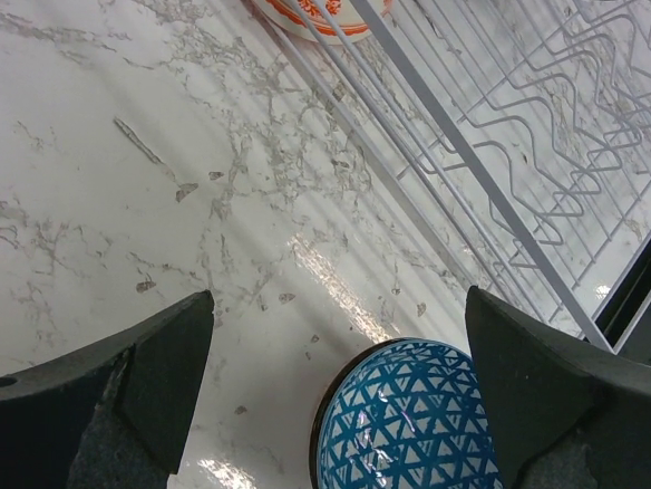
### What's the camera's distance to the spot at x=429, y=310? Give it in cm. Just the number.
32.6

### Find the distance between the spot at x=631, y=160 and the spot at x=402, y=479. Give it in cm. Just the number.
40.7

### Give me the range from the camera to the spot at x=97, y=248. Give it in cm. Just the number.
25.1

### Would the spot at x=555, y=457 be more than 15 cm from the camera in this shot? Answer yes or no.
no

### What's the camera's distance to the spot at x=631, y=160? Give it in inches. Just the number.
17.1

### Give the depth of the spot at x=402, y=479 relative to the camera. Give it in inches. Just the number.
8.5

